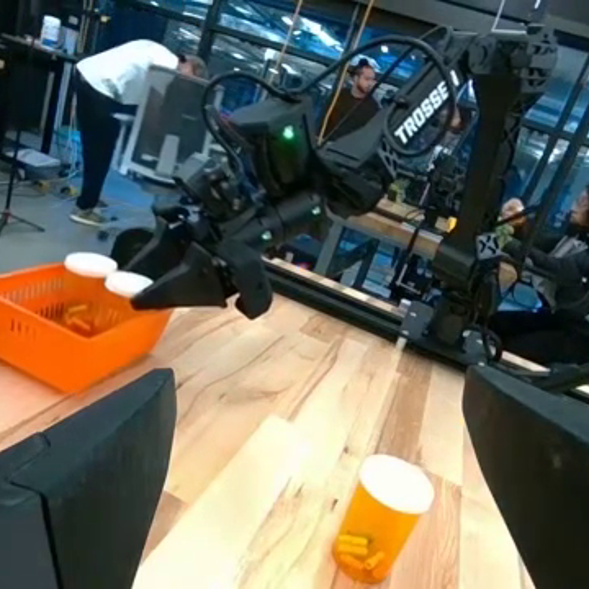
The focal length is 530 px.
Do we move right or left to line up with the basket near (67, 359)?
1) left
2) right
1
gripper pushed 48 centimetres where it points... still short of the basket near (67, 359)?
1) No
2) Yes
1
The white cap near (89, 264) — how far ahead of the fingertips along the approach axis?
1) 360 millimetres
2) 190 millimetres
1
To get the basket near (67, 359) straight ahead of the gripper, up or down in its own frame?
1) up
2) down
2
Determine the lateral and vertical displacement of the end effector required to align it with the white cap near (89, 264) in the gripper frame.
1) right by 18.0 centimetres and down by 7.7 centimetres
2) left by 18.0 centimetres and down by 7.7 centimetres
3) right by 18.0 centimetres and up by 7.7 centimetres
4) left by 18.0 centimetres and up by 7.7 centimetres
2
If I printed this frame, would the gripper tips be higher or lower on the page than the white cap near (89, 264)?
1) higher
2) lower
2
